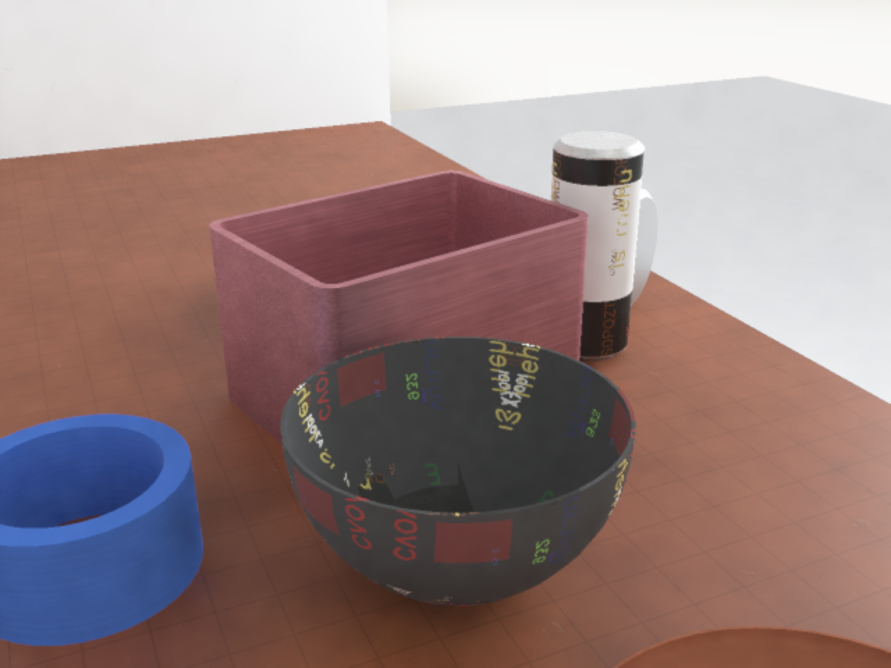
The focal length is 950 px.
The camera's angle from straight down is 65 deg.
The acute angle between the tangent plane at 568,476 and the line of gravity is 36 deg.
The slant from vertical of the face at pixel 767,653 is 67 deg.
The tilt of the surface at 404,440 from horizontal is 55 deg.
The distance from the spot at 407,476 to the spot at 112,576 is 14 cm.
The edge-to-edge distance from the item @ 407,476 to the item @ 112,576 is 4 cm.
